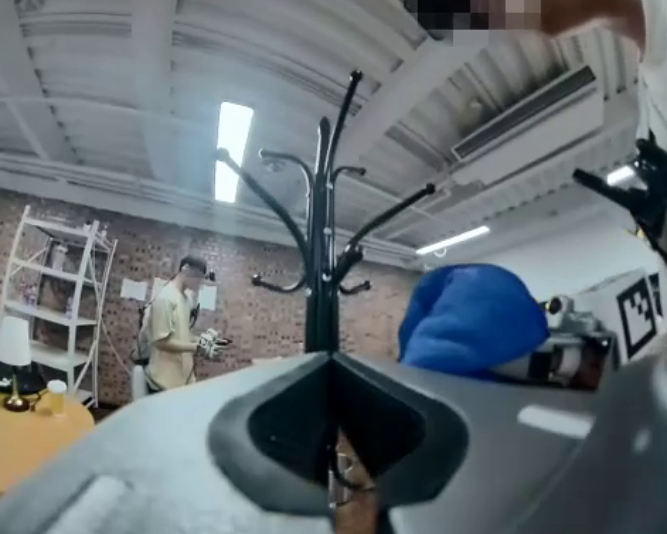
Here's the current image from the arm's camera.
deeper object, the point at column 387, row 89 vs the point at column 269, row 261: point at column 269, row 261
range to the point at column 368, row 267 (m): 3.64
the point at column 375, row 128 camera distance (m): 1.38
est. distance the point at column 476, row 225 to the point at column 368, row 267 (m): 2.04
the point at column 476, row 225 to the point at column 207, row 64 depth separation (m): 2.37
depth reading for the point at column 493, row 89 (m): 1.12
the point at column 493, row 89 to the point at column 269, row 261 dist (m): 2.93
